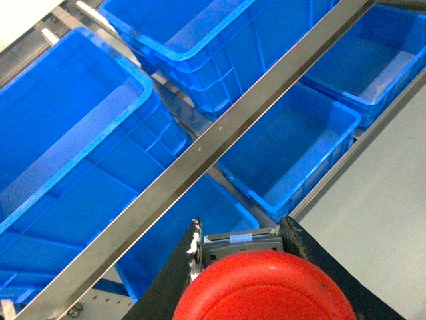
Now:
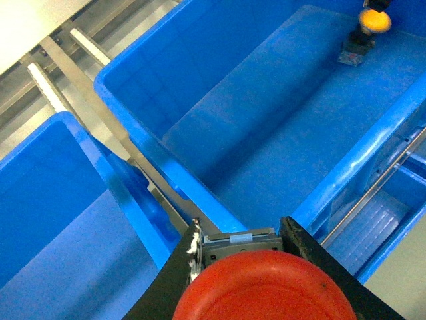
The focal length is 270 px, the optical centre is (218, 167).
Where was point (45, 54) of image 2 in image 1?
[56, 20]
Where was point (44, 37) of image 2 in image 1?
[55, 7]
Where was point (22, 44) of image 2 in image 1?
[37, 12]
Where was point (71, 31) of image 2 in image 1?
[76, 3]
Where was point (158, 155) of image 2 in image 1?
[139, 34]
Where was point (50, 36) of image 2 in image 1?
[59, 6]
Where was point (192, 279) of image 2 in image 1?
on the gripper
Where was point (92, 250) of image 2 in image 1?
[97, 134]
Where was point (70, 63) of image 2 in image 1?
[77, 22]
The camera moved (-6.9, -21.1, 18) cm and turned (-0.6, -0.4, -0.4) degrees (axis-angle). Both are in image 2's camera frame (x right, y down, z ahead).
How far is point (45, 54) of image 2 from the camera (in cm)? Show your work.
Match in image 1: (56, 20)
Lens distortion: small
Corrected for the turn = (56, 20) rotated by (0.6, 0.4, 0.4) degrees = (59, 16)
Shift in y = 16 - 54 = -38 px
Pixels from centre = 16 - 167 = -151 px
Depth = (focal length * move down - pixels from centre * move ahead) / shift = (270 * (-21.1) - (-151) * 18) / (-38) = (-5697 - (-2718)) / (-38) = -2979 / (-38) = 78.4 cm
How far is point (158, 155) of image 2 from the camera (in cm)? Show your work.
Match in image 1: (139, 34)
Lens distortion: small
Corrected for the turn = (139, 34) rotated by (0.6, 0.4, 0.4) degrees = (142, 30)
Shift in y = 30 - 155 = -125 px
Pixels from centre = 30 - 167 = -137 px
Depth = (focal length * move down - pixels from centre * move ahead) / shift = (270 * (-21.1) - (-137) * 18) / (-125) = (-5697 - (-2466)) / (-125) = -3231 / (-125) = 25.8 cm
